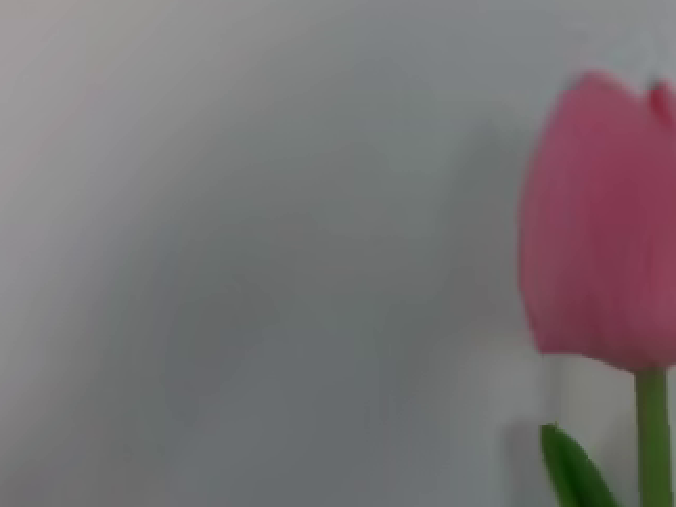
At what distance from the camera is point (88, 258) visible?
9.47 inches

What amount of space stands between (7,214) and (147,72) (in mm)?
38

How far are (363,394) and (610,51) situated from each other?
83 millimetres

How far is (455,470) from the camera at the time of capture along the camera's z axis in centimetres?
23.5

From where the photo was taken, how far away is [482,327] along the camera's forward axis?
242mm

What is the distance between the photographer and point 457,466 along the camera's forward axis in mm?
236

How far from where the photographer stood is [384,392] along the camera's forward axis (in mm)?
238

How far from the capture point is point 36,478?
0.23m

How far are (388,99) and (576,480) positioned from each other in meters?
0.08

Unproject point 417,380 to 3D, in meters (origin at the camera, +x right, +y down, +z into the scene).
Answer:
(0.015, 0.023, 0.239)

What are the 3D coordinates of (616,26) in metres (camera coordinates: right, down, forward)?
(0.054, -0.044, 0.258)

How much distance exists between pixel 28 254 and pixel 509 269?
3.53 inches

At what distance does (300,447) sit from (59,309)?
0.167 ft

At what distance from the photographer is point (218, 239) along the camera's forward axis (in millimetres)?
243

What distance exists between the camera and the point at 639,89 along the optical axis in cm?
25.4

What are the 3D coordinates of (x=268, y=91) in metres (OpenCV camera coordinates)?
(-0.013, -0.031, 0.251)

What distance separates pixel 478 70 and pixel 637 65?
0.03 metres

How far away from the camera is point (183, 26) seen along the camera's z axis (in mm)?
253
